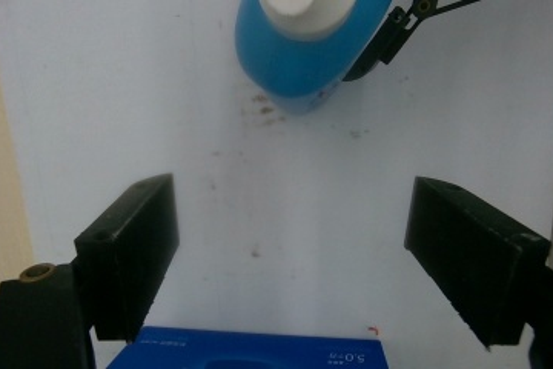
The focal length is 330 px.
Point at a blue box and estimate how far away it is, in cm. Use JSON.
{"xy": [168, 348], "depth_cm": 31.5}
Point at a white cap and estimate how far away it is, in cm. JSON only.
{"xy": [306, 19], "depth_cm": 9.9}
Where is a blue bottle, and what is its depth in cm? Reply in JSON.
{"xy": [297, 59], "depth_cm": 12.5}
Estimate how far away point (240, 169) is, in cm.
30.8
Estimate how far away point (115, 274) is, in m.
0.069
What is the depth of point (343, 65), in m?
0.133
